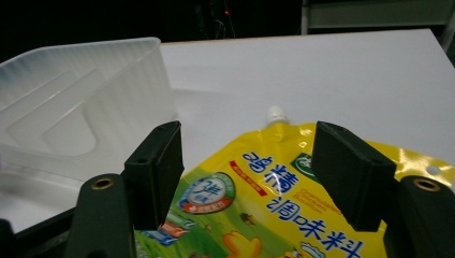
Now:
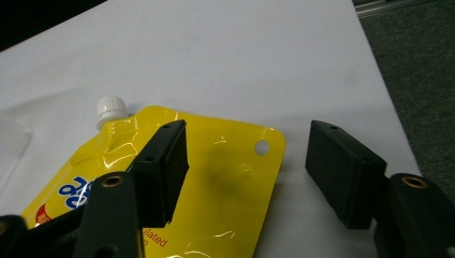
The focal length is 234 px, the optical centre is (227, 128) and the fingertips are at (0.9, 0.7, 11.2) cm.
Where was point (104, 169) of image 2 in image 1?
[277, 153]
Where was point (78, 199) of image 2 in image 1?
[257, 167]
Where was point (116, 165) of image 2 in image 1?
[288, 154]
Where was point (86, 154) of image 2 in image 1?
[253, 140]
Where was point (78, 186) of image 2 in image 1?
[254, 158]
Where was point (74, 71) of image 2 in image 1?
[213, 80]
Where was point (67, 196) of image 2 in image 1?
[248, 161]
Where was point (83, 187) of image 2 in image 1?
[258, 160]
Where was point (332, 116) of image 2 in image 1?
out of view
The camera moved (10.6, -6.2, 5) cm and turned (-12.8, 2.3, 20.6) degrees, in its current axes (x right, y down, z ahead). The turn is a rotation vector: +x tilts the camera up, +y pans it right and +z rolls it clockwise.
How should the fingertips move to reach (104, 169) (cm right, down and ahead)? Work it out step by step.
Match in image 1: (277, 153)
Lens distortion: small
Corrected for the turn = (277, 153) rotated by (12.8, -2.3, -20.6) degrees = (264, 84)
Shift in x = 264 − 104 = 160 px
Pixels from centre = 264 − 227 = 37 px
Depth = (focal length × move right − pixels from centre × move ahead) ÷ shift = (234 × 10.6 − 37 × 5) ÷ 160 = (2480.4 − 185) ÷ 160 = 2295.4 ÷ 160 = 14.3 cm
Right of the camera = (x − centre x) × depth ÷ focal length = (104 − 227) × 14.3 ÷ 234 = -7.5 cm
Down from the camera = (y − centre y) × depth ÷ focal length = (169 − 128) × 14.3 ÷ 234 = 2.5 cm
From the fingertips = (right, down, depth) − fingertips = (-7.5, 2.5, 14.3) − (0.9, 0.7, 11.2) = (-8.4, 1.8, 3.1) cm
If I closed now, would that point be between the fingertips? no
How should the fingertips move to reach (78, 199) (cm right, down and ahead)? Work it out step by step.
Match in image 1: (257, 167)
Lens distortion: small
Corrected for the turn = (257, 167) rotated by (12.8, -2.3, -20.6) degrees = (250, 104)
Shift in x = 250 − 78 = 172 px
Pixels from centre = 250 − 227 = 23 px
Depth = (focal length × move right − pixels from centre × move ahead) ÷ shift = (234 × 10.6 − 23 × 5) ÷ 172 = (2480.4 − 115) ÷ 172 = 2365.4 ÷ 172 = 13.8 cm
Right of the camera = (x − centre x) × depth ÷ focal length = (78 − 227) × 13.8 ÷ 234 = -8.8 cm
Down from the camera = (y − centre y) × depth ÷ focal length = (199 − 128) × 13.8 ÷ 234 = 4.2 cm
From the fingertips = (right, down, depth) − fingertips = (-8.8, 4.2, 13.8) − (0.9, 0.7, 11.2) = (-9.7, 3.5, 2.6) cm
If I closed now, would that point be between the fingertips? no
